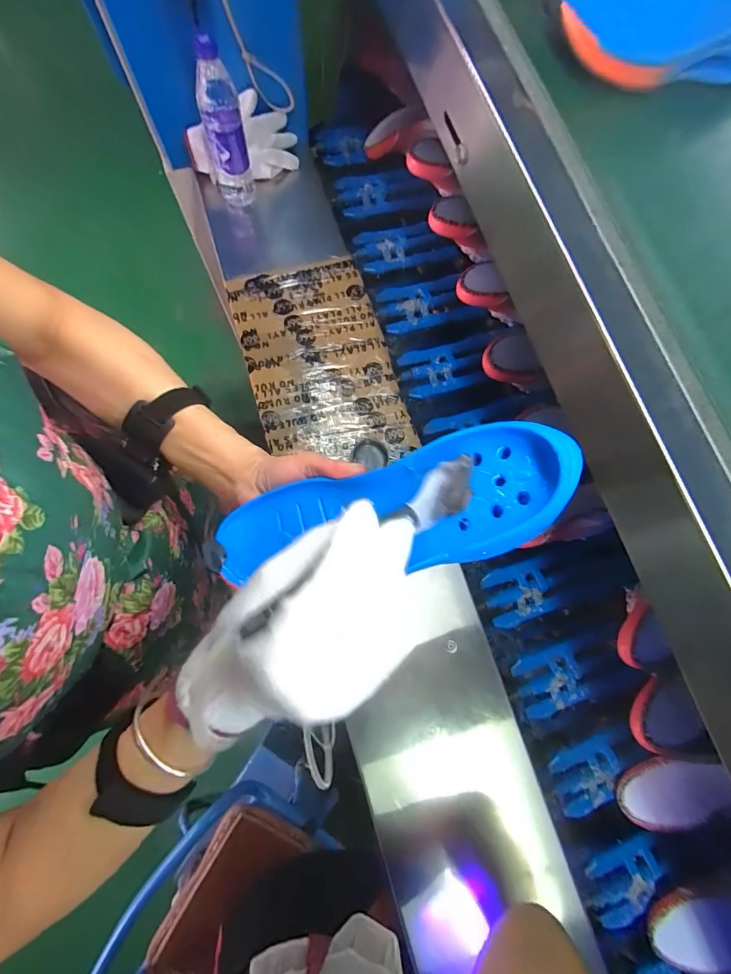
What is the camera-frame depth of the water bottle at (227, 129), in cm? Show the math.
Edges: (203, 31), (239, 207)
Real size across the view: about 30.7 cm
Size in pixels = sqrt((239 - 203)^2 + (207 - 31)^2) = 180 px
Focal length: about 400 px
Distance = focal length * real size / size in pixels = 400 * 30.7 / 180 = 68.2 cm
